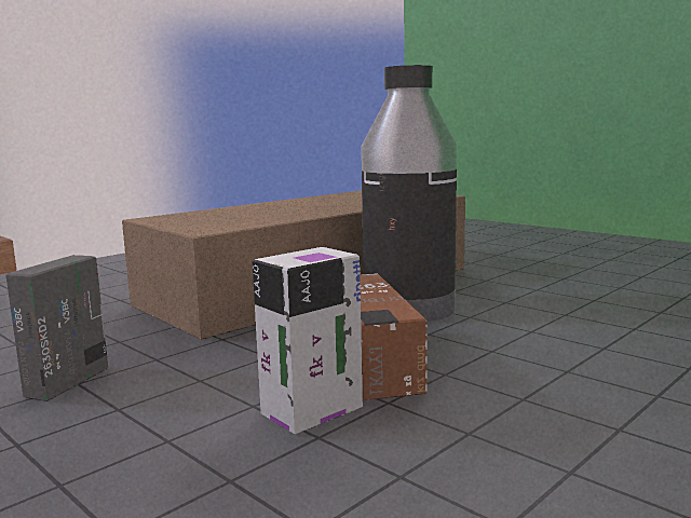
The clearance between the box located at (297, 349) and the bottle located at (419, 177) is 0.110 metres.
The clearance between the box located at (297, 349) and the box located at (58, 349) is 0.103 metres.
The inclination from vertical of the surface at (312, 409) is 0°.
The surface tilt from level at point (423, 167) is 90°.
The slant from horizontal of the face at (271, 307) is 90°.
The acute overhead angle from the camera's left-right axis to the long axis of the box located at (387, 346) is 79°.
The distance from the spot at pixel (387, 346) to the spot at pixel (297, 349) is 0.051 metres.
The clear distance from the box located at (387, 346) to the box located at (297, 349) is 0.005 metres.
